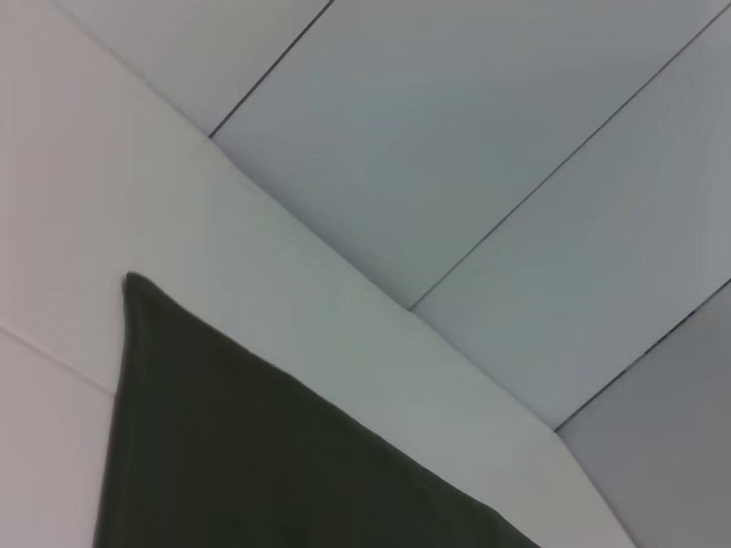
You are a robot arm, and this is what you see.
Q: Could you estimate how far the spot at pixel column 177, row 257 is from the camera in cm? Number only.
A: 53.1
Q: Could you tell me how far apart the spot at pixel column 717, row 417 and the spot at pixel column 586, row 214 really are in cm? Number only.
A: 34.7
Q: Need the closer of the spot at pixel column 167, row 25 and the spot at pixel column 717, row 417 to the camera.
A: spot at pixel column 167, row 25
Q: Seen from the camera, which is farther off, the spot at pixel column 368, row 104 or the spot at pixel column 451, row 309?
A: spot at pixel column 451, row 309
Q: What depth would a depth sensor at the camera report for the spot at pixel column 586, row 214 in cm? Number only.
A: 99.3
Q: how far between the spot at pixel column 177, row 257 and the spot at pixel column 368, row 104
(in cm) Number only.
A: 42.0
